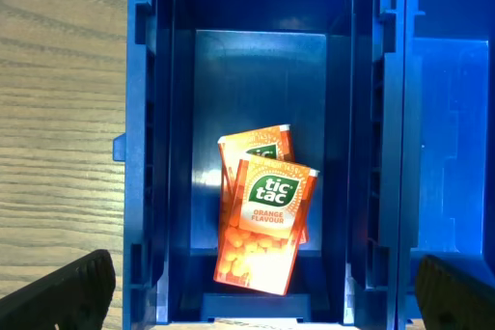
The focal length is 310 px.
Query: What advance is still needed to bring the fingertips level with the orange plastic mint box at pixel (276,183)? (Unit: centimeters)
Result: ~5.1 cm
